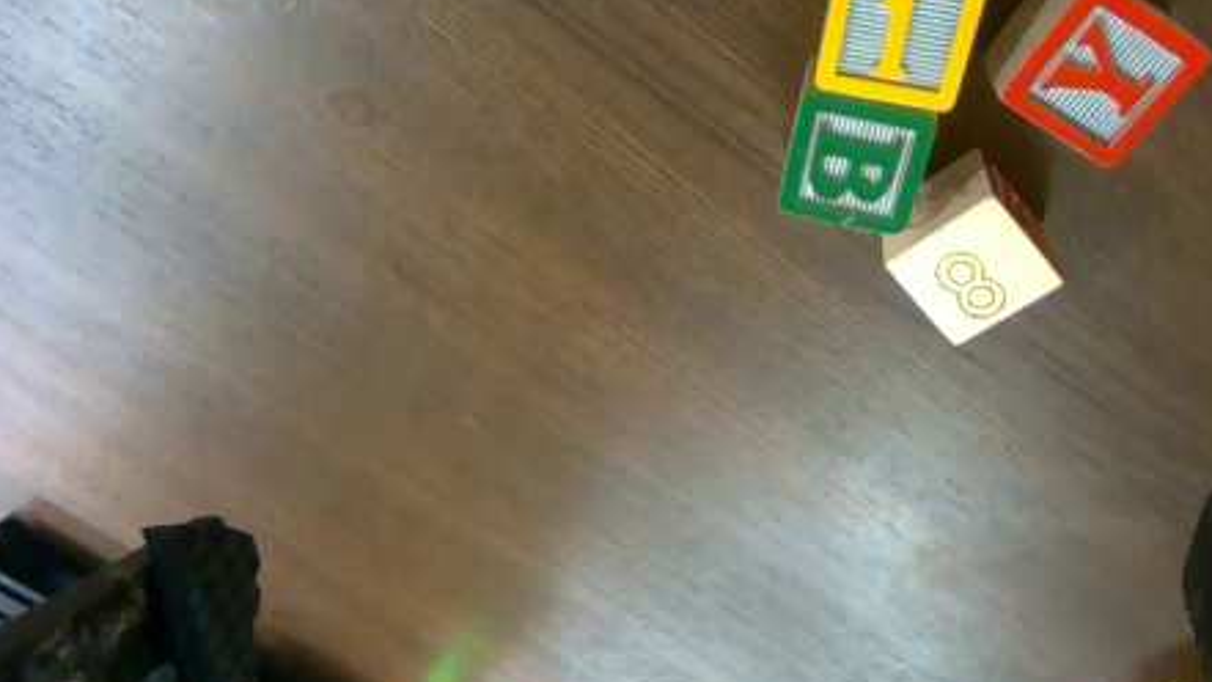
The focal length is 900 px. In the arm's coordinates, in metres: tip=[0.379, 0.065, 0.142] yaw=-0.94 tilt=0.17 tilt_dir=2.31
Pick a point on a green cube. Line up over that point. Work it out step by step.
Green cube: pixel (861, 141)
Going straight down, the gripper lands at: (779, 154)
Error right in the image ~ 0.019 m
Error up in the image ~ 0.005 m
Image right, in the arm's axes = (cos(yaw), sin(yaw)) = (cos(-0.94), sin(-0.94)) = (0.590, -0.808)
Image up, in the arm's axes = (-sin(yaw), cos(yaw)) = (0.808, 0.590)
Move = error right * image right + error up * image up = 0.019 * (0.590, -0.808) + 0.005 * (0.808, 0.590) = (0.015, -0.012) m
New position = tip + move = (0.379, 0.065) + (0.015, -0.012) = (0.394, 0.053) m
Length of the move = sqrt(0.015**2 + (-0.012)**2) = 0.019 m
Lined up already (within 0.02 m)? 0.019 < 0.02, so yes
